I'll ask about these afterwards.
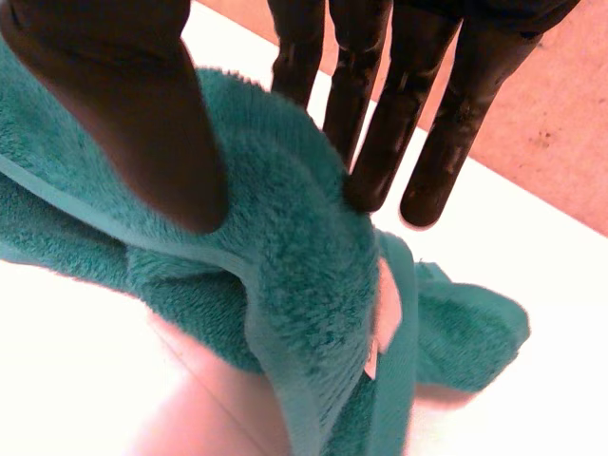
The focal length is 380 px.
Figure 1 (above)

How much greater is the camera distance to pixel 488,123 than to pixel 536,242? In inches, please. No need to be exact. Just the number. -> 4
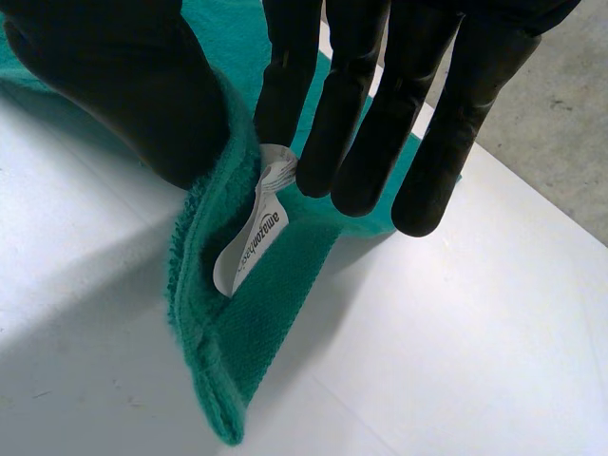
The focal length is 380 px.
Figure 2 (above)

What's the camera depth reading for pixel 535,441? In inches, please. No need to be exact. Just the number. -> 8
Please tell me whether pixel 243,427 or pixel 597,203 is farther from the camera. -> pixel 597,203
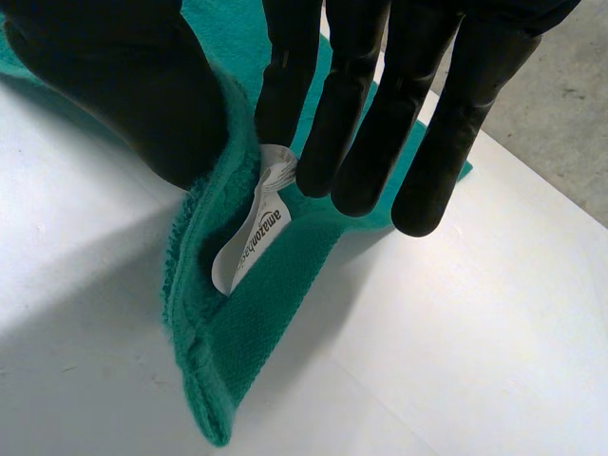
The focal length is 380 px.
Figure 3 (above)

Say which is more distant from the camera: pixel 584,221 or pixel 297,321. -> pixel 584,221
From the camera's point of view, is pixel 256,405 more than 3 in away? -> Yes
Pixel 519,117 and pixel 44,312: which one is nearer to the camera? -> pixel 44,312
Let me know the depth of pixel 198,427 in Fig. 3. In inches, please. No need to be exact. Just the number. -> 5
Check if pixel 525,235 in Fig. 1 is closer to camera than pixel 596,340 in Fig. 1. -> No
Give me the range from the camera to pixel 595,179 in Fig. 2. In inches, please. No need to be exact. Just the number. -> 21
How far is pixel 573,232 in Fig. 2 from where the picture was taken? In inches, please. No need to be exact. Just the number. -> 20
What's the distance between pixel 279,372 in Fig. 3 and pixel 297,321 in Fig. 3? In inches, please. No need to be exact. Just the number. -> 1
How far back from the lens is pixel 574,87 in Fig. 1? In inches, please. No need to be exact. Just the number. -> 19
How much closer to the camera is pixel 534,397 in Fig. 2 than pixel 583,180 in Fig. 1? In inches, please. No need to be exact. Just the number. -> 11
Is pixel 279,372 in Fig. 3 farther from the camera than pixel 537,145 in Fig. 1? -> No
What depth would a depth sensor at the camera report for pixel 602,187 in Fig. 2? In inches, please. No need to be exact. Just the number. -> 21
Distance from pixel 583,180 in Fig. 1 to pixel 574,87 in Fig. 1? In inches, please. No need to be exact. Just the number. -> 5
